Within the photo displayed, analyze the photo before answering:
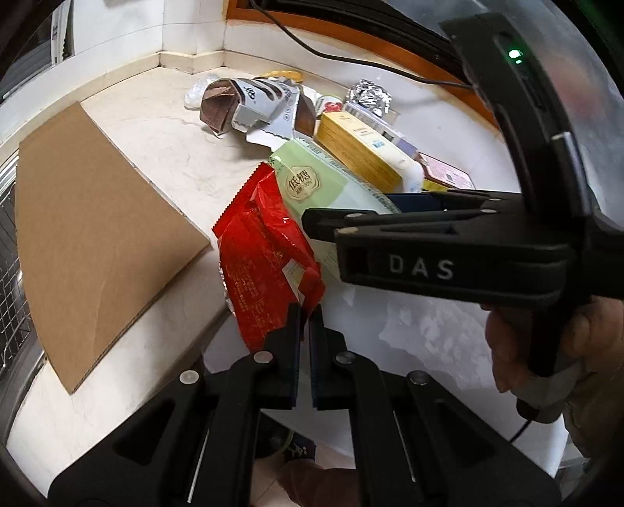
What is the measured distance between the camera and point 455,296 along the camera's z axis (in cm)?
6.5

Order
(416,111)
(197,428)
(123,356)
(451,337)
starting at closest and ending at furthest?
(197,428) < (123,356) < (451,337) < (416,111)

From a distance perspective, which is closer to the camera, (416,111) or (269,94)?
(269,94)

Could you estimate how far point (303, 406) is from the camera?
0.480 feet

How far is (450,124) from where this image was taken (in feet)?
1.040

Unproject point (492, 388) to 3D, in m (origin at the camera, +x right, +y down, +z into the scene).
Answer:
(0.210, 0.151, 0.180)

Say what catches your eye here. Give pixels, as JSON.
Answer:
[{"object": "red foil wrapper", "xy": [265, 253]}]

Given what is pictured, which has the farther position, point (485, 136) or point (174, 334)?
point (485, 136)

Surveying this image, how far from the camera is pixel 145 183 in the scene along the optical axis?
203mm

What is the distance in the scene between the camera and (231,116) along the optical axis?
241mm

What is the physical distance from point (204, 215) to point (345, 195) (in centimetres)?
14.0

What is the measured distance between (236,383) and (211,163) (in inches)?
9.53

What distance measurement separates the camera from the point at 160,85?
0.336 metres

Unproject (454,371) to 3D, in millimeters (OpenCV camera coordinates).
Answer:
(143, 113, 184)

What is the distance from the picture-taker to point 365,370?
0.072 m

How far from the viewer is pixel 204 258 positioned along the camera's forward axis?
18.4 cm

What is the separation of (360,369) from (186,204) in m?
0.208

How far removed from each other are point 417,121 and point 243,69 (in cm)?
40.3
